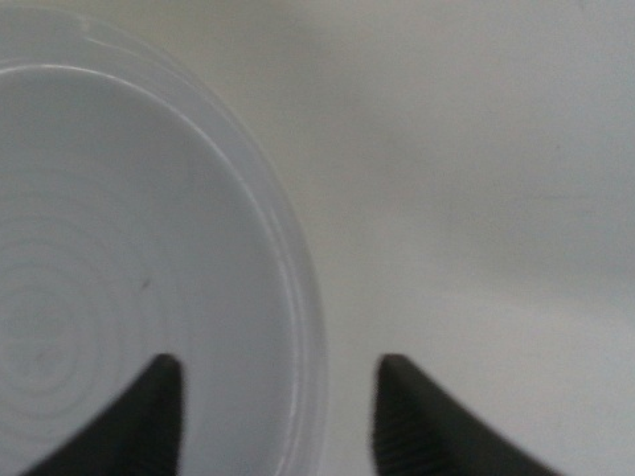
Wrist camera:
[request] How far should you strafe to line up with the bowl seen at 35,291?
[reply] The lateral offset of the bowl seen at 35,291 from the gripper fingertips is 2.9in left.
[request] What's the camera depth reading for the bowl seen at 35,291?
[reply] The bowl seen at 35,291 is at a depth of 7.4in.
